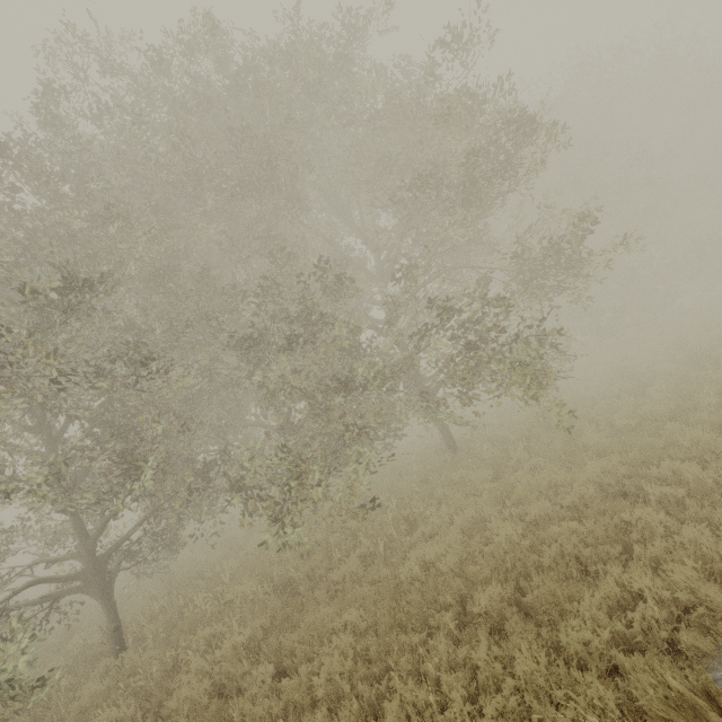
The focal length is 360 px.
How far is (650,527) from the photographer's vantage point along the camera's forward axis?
5.28 meters

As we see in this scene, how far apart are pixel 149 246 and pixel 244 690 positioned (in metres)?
9.24

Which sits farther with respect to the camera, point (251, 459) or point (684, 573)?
point (251, 459)

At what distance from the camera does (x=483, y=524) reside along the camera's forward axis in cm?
743

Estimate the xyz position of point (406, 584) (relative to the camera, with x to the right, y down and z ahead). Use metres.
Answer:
(0.82, 4.02, 6.47)

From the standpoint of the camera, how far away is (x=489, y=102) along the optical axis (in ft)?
29.3

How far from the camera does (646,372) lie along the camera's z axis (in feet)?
39.9

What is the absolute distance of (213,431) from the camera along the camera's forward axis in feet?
34.5

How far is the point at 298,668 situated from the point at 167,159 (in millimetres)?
10849

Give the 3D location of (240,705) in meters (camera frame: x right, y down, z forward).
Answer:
(-1.71, 4.92, 5.15)

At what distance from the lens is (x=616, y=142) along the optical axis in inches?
921

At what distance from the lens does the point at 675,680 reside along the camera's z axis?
2.80 metres

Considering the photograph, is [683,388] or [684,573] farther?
[683,388]

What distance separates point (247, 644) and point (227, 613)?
996 millimetres

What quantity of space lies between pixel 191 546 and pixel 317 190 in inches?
588

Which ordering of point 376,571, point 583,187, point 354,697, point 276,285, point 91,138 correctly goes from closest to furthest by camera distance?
point 354,697, point 376,571, point 276,285, point 91,138, point 583,187

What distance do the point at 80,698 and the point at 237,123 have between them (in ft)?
45.4

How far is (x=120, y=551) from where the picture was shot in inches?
380

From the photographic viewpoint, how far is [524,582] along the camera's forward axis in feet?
16.8

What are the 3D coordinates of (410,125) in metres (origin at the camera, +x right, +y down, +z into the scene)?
(1.30, -6.21, 9.53)

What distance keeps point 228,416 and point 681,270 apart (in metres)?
25.3

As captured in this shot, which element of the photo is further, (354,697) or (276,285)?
(276,285)

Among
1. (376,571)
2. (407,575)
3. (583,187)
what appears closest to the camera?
(407,575)
